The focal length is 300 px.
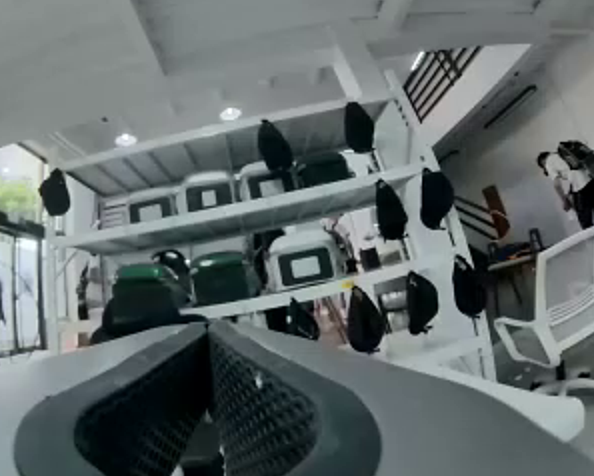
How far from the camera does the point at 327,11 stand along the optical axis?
2.055 metres

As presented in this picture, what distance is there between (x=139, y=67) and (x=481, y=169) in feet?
19.084

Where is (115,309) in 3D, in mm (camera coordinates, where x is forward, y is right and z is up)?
(1105, -725, -324)

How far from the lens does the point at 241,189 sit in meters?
1.522

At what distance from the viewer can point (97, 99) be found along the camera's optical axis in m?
1.889

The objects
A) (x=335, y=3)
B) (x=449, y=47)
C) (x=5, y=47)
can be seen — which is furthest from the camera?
(x=449, y=47)

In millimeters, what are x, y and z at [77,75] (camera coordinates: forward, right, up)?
(1736, -1698, 1277)

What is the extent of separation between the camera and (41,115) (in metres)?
1.816

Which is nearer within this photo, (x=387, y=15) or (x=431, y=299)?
(x=431, y=299)

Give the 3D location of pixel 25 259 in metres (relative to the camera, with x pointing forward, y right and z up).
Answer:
(3.920, -4.586, -0.587)

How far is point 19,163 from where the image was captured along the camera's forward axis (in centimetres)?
380.8

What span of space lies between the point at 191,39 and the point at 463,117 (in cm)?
439.7

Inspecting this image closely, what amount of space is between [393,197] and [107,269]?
1.771 m

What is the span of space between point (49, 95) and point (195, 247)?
1885mm

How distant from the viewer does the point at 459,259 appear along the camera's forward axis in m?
1.431

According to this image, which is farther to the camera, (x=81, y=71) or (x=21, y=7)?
(x=81, y=71)

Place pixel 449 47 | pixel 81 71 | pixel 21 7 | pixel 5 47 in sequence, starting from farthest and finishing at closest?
pixel 449 47, pixel 81 71, pixel 5 47, pixel 21 7

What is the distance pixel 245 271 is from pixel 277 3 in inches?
74.85

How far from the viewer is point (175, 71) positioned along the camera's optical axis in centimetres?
198.4

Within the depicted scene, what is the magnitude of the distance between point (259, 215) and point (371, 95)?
878 mm

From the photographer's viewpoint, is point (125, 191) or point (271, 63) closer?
point (125, 191)

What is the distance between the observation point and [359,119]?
4.633 feet

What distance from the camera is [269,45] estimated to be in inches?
83.24
